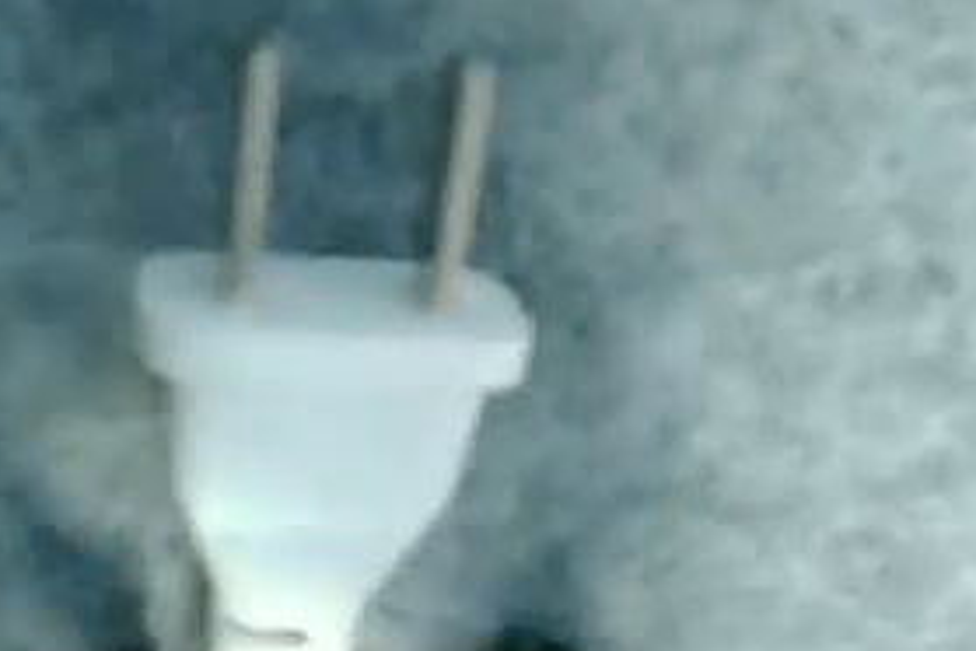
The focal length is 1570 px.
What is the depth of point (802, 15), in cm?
10.7
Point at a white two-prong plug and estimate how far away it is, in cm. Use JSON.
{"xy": [334, 379], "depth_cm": 11.1}
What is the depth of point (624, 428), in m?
0.12
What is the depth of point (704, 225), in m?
0.11
